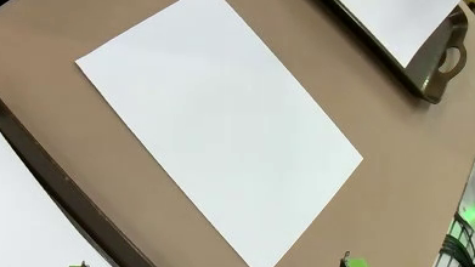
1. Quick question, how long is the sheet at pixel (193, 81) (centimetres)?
A ruler laid along the sheet at pixel (193, 81) would read about 29.3 centimetres.
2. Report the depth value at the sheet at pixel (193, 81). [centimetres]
Measured from the camera, the sheet at pixel (193, 81) is 48.0 centimetres away.
